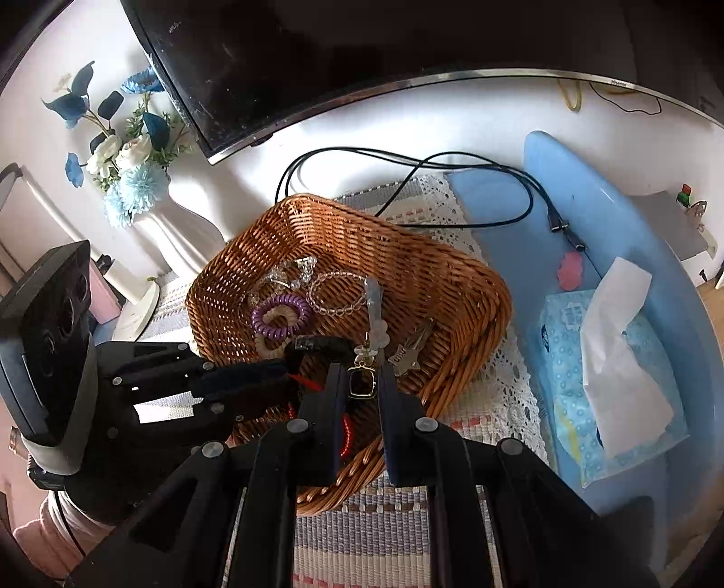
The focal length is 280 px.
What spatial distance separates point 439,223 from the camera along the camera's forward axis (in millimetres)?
296

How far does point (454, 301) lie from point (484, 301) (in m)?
0.03

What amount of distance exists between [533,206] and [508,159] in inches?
4.66

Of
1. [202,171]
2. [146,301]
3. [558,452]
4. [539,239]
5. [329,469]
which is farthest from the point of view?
[146,301]

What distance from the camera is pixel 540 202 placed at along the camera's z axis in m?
0.27

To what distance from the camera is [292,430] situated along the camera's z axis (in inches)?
2.96

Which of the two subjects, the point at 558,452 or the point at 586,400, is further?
the point at 558,452

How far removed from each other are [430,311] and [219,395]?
0.16m

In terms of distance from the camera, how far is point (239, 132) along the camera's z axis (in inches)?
8.58

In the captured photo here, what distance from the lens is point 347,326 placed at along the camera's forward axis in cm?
23.0

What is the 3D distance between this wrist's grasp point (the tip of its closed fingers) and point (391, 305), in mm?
111

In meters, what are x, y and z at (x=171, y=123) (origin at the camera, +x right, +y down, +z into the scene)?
(-0.245, -0.231, 0.243)

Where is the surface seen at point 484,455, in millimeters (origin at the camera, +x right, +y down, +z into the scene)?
(36, 44, 66)

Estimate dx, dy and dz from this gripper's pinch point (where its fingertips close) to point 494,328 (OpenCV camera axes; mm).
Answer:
(72, -22, 11)

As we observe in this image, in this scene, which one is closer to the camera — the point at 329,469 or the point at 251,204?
the point at 329,469

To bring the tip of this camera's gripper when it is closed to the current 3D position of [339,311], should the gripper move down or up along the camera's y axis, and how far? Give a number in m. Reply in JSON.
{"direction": "up", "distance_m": 0.028}

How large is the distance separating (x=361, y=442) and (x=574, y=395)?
142mm

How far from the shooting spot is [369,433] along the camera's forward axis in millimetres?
177

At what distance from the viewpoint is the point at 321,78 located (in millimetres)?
183

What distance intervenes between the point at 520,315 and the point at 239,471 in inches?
8.63

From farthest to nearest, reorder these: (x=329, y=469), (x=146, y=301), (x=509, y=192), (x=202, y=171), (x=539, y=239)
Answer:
(x=146, y=301) → (x=202, y=171) → (x=509, y=192) → (x=539, y=239) → (x=329, y=469)

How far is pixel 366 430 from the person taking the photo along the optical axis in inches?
7.04

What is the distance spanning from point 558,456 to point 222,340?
29.0 cm

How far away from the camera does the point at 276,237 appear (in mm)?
321

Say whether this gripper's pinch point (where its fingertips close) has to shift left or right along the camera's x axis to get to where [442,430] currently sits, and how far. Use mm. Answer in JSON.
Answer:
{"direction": "right", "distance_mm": 24}

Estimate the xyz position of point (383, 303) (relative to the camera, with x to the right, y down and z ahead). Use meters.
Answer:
(0.019, 0.002, 0.235)

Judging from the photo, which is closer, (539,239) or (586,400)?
(586,400)
